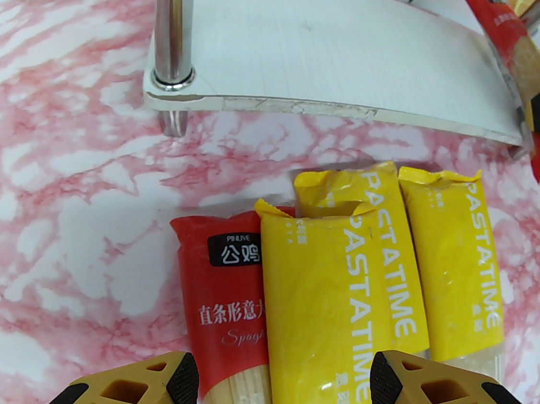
Suppose someone at the camera is told the red pack seen at (220, 252) is leftward of the top yellow spaghetti pack seen at (446, 202). Were they told the truth?
Answer: yes
If you guide a person sharing the camera's view toward the top yellow spaghetti pack seen at (446, 202) by clock directions, with 12 straight ahead, is it closer to 9 o'clock or 3 o'clock?
Answer: 3 o'clock
